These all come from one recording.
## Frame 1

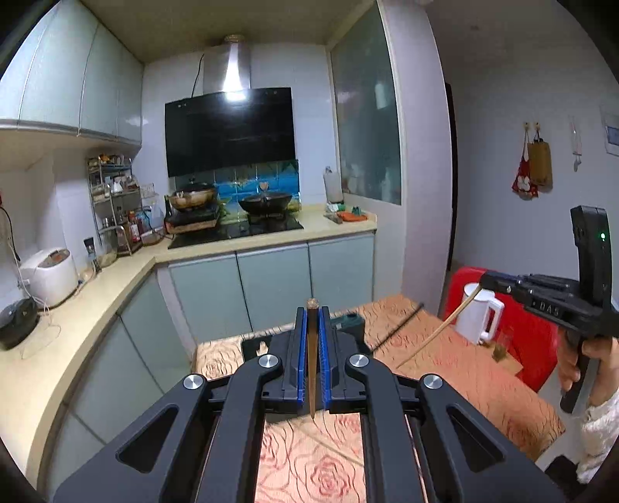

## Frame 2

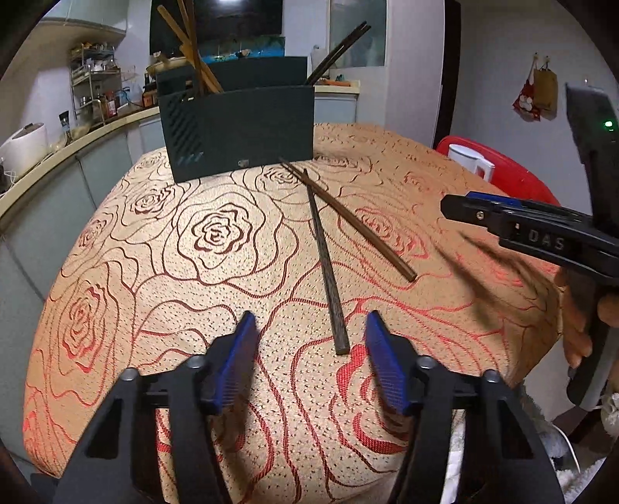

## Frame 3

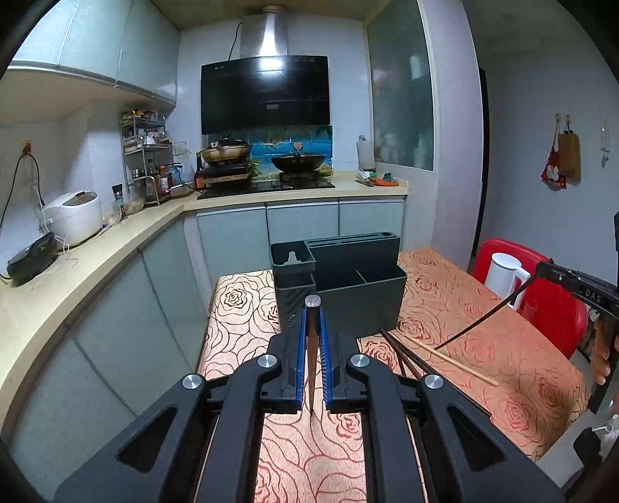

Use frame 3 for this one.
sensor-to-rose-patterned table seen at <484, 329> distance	0.37 meters.
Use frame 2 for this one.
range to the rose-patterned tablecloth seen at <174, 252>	0.18 meters.
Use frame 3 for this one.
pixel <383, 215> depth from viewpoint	1.24 meters.
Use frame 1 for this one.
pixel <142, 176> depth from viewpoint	1.31 meters.
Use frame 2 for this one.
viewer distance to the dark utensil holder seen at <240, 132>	0.28 meters.
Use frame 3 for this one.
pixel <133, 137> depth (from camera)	0.94 meters.
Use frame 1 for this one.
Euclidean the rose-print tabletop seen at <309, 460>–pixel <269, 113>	1.65 meters.
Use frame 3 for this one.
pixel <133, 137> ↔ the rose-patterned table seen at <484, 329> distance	1.66 meters.
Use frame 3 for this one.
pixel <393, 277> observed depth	0.40 meters.
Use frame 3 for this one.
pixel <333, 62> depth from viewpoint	1.29 meters.
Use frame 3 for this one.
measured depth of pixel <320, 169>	1.61 meters.
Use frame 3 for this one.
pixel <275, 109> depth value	1.31 meters.
